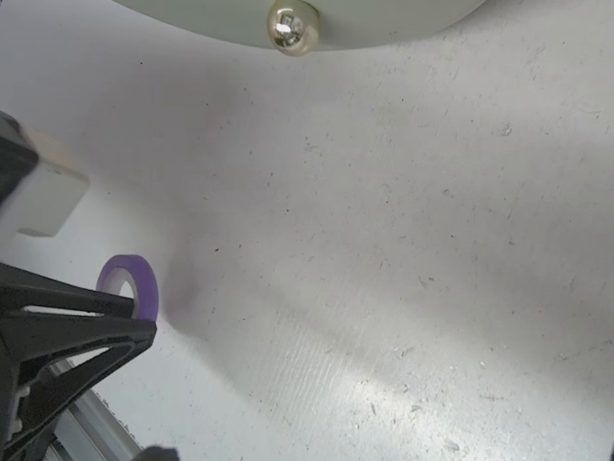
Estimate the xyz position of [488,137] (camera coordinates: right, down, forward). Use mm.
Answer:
(81, -38, 186)

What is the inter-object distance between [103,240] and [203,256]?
101 mm

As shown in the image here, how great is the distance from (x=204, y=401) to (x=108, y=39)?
0.273 meters

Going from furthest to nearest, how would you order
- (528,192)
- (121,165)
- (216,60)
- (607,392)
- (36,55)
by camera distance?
(36,55) → (121,165) → (216,60) → (528,192) → (607,392)

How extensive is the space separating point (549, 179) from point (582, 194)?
0.044 ft

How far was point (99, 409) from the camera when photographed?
31.6cm

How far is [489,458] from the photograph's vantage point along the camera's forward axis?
0.177m

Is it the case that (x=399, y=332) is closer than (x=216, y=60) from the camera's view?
Yes

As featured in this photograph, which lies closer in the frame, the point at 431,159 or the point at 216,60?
the point at 431,159

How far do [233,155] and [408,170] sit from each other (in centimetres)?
11.4

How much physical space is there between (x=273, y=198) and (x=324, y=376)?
9.2 centimetres

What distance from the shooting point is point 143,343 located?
26.0cm

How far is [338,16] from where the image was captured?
0.183m

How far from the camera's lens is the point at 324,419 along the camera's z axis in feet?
0.726

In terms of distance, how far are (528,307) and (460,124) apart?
0.259 ft

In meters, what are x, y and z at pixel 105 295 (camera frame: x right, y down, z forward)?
(-0.109, 0.032, 0.261)

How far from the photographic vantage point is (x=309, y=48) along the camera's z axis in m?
0.188

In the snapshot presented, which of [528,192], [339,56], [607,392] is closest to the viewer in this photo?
[607,392]

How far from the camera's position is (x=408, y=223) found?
0.205m

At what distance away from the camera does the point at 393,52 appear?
0.216 metres

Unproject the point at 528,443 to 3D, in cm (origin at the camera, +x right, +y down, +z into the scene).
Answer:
(8.6, 7.6, 16.9)

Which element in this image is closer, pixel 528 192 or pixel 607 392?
pixel 607 392

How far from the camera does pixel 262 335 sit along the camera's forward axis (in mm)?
247
